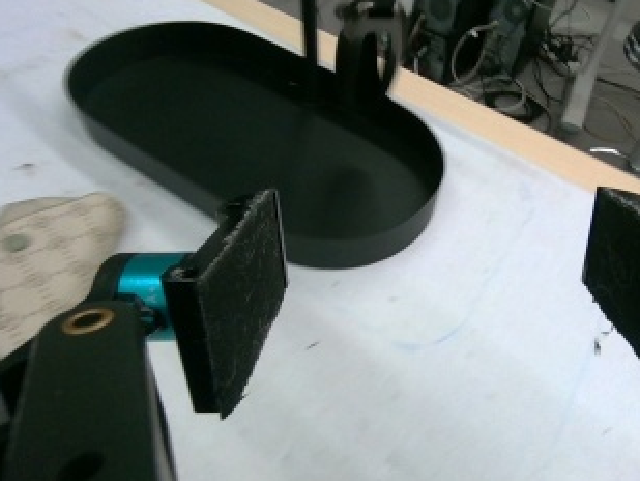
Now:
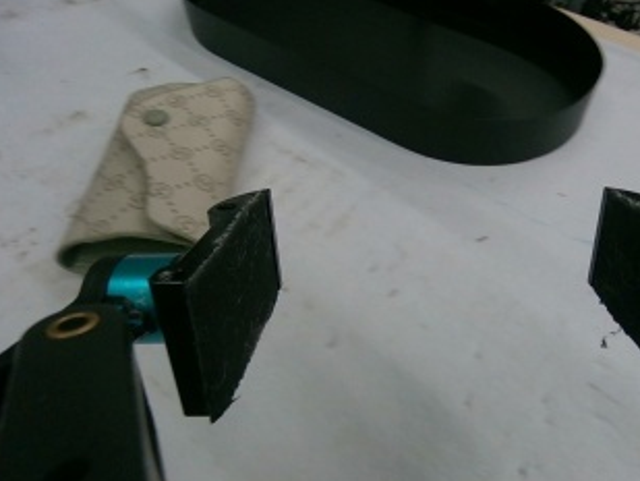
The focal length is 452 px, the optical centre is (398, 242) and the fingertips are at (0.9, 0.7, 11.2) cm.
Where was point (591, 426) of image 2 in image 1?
out of view
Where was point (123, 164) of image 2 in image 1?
out of view
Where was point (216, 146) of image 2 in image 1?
[74, 268]
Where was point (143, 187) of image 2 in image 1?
out of view
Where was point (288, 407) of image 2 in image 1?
out of view
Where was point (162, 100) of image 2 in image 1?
[25, 222]
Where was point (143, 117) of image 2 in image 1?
[4, 241]
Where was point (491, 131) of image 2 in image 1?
[353, 234]
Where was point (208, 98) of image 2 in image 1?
[72, 217]
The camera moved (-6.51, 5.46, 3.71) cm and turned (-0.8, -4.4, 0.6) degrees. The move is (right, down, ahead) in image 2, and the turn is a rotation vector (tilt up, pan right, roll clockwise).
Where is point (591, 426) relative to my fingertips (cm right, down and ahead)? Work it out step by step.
Same point in image 1: out of view, so can't triangulate
Depth by eye ~ 15.9 cm
Right of the camera = (x - centre x) * depth / focal length = (591 - 398) * 15.9 / 452 = 6.8 cm
Down from the camera = (y - centre y) * depth / focal length = (426 - 242) * 15.9 / 452 = 6.5 cm
Offset = (right, down, depth) - fingertips = (6.8, 6.5, 15.9) - (0.9, 0.7, 11.2) = (5.9, 5.8, 4.7) cm
If I closed now, would that point be between the fingertips? no
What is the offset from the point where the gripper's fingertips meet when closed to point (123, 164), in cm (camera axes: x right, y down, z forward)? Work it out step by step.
Same point in image 1: out of view, so can't triangulate
Depth by eye ~ 18.9 cm
Right of the camera = (x - centre x) * depth / focal length = (123 - 398) * 18.9 / 452 = -11.5 cm
Down from the camera = (y - centre y) * depth / focal length = (164 - 242) * 18.9 / 452 = -3.3 cm
Offset = (right, down, depth) - fingertips = (-11.5, -3.3, 18.9) - (0.9, 0.7, 11.2) = (-12.4, -4.0, 7.7) cm
If I closed now, would that point be between the fingertips? no
